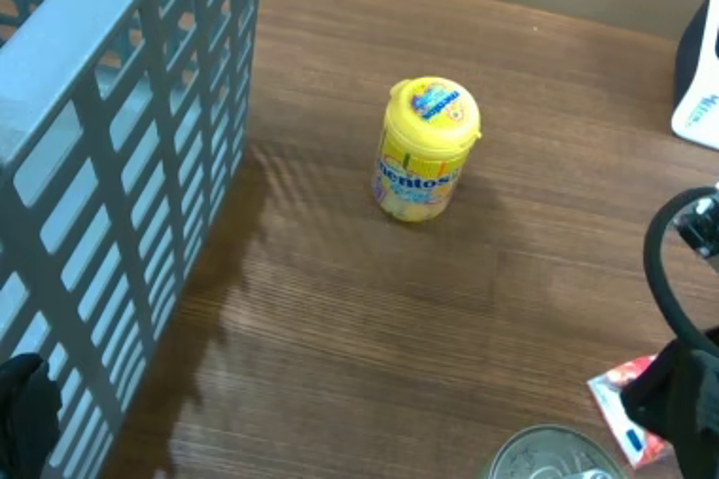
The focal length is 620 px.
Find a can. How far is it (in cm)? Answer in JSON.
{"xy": [432, 114], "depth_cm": 36.0}
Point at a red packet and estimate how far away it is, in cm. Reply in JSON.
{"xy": [642, 445], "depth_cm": 34.0}
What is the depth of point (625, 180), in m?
0.470
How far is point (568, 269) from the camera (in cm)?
41.6
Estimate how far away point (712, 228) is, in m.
0.295
